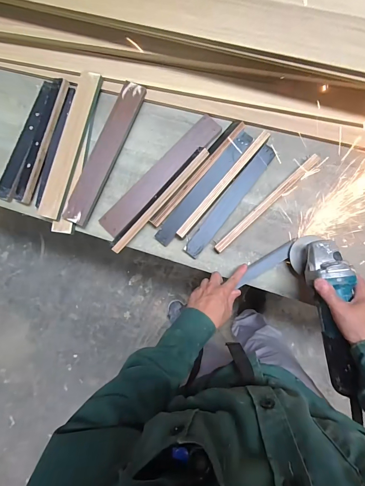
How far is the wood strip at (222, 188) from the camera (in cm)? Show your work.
Opposite edges: (268, 131), (178, 236)
Real span ≈ 29.0 cm
Span in pixels = √((268 - 178)² + (236 - 131)²) = 138 px
Focal length ≈ 270 px
Distance = focal length · real span / span in pixels = 270 · 29.0 / 138 = 56.7 cm
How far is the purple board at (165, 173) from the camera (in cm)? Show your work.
Opposite edges: (214, 120), (106, 231)
Real span ≈ 34.5 cm
Span in pixels = √((214 - 106)² + (231 - 120)²) = 155 px
Distance = focal length · real span / span in pixels = 270 · 34.5 / 155 = 60.1 cm
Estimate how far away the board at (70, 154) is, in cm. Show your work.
Opposite edges: (92, 72), (46, 218)
Real span ≈ 34.1 cm
Span in pixels = √((92 - 46)² + (218 - 72)²) = 153 px
Distance = focal length · real span / span in pixels = 270 · 34.1 / 153 = 60.2 cm
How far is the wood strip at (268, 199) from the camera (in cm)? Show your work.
Opposite edges: (215, 251), (318, 156)
Real span ≈ 30.4 cm
Span in pixels = √((318 - 215)² + (251 - 156)²) = 140 px
Distance = focal length · real span / span in pixels = 270 · 30.4 / 140 = 58.6 cm
